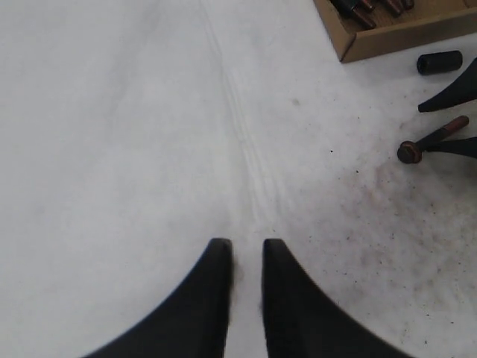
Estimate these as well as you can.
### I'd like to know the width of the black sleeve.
1.9 cm

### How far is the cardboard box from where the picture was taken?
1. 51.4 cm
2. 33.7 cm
2

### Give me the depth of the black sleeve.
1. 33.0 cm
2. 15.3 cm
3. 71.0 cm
1

